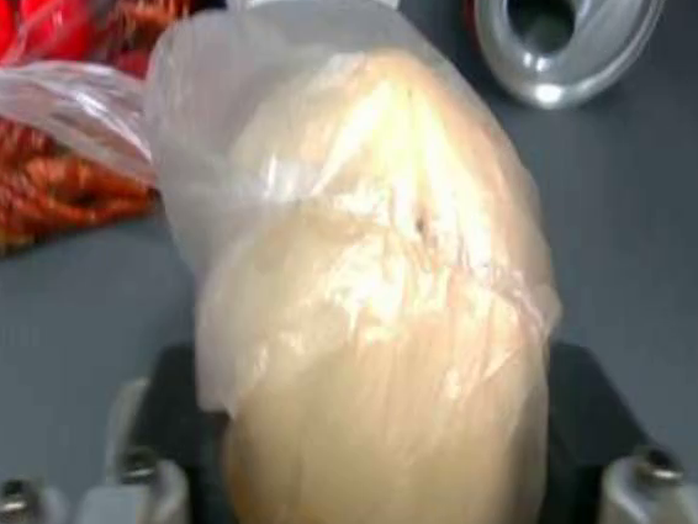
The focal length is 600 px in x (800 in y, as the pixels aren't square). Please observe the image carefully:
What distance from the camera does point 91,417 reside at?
0.138m

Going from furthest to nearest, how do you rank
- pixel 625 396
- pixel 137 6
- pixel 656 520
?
pixel 137 6
pixel 625 396
pixel 656 520

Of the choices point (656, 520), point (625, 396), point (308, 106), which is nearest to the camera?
point (656, 520)

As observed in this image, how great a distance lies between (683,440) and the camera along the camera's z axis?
0.397ft

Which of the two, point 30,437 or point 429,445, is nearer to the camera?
point 429,445

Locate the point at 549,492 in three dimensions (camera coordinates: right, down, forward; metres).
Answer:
(0.032, 0.028, 0.098)

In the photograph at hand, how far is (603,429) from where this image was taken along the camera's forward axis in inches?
3.76

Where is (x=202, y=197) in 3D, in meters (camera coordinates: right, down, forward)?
(-0.027, -0.009, 0.111)

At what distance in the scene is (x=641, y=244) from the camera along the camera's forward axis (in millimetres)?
156

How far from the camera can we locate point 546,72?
19.4 centimetres

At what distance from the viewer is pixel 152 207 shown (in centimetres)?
18.2

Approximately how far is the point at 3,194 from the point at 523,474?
0.491 ft

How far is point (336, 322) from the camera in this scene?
90mm

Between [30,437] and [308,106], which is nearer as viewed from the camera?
[308,106]

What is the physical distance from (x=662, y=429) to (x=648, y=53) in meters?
0.122

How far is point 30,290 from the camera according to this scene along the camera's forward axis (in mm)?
166

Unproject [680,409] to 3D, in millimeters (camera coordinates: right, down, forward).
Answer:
(68, 23, 125)

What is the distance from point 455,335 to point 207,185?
4.9 cm

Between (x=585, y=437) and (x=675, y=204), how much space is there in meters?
0.091

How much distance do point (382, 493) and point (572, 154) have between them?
0.120m

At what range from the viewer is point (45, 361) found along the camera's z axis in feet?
0.490

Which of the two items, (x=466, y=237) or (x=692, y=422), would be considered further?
(x=692, y=422)
